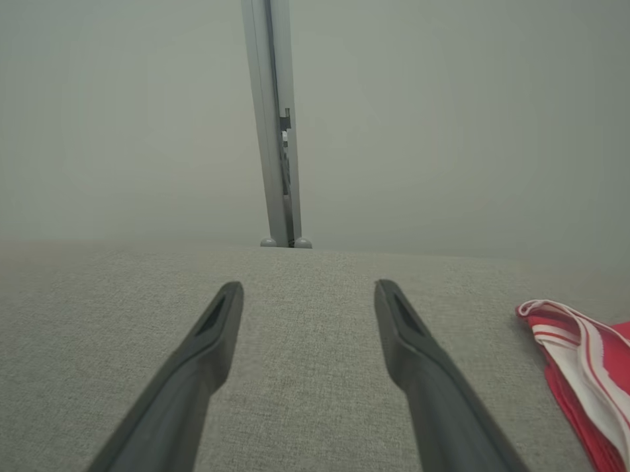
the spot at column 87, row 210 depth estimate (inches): 31
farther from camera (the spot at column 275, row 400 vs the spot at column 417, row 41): spot at column 417, row 41
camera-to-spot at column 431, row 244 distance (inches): 26
